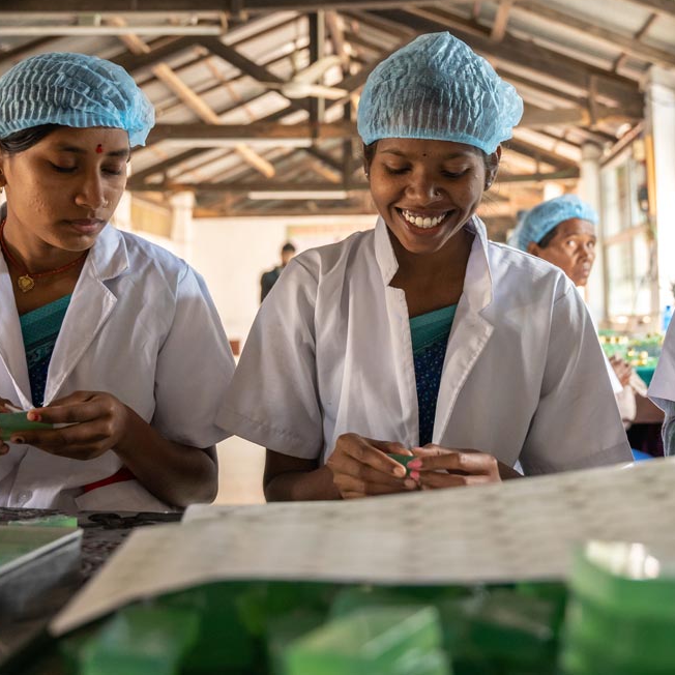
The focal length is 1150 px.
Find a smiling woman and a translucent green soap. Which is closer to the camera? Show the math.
Smiling woman: at (423, 317), depth ≈ 153.8 cm
Translucent green soap: at (631, 582), depth ≈ 66.6 cm
Compare the depths: 66.6 < 153.8
Closer: translucent green soap
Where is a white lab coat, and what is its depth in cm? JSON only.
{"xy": [371, 364], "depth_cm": 151.0}
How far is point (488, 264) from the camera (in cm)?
154.8
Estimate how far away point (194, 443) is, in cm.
159.9
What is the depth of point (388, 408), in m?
1.492
